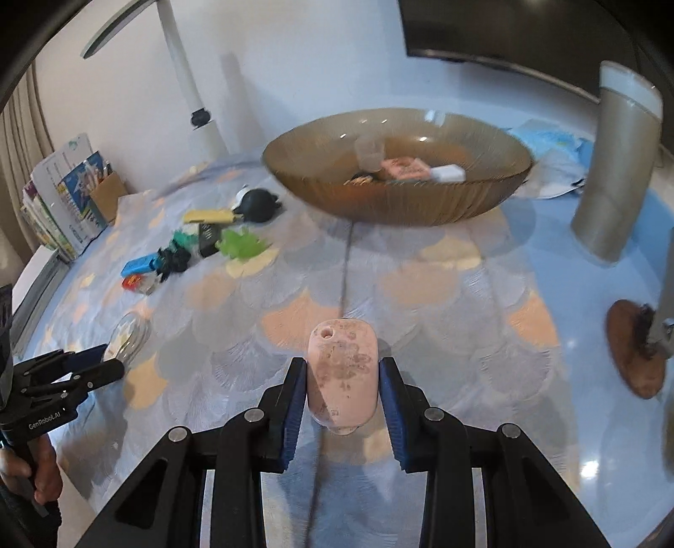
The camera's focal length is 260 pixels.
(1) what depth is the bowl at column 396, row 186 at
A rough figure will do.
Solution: About 14 centimeters.
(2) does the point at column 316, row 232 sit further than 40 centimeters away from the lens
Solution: No
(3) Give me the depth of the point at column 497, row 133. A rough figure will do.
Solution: It's about 22 centimeters away.
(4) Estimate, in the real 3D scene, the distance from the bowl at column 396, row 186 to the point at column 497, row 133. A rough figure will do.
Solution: I'd say 21 centimeters.
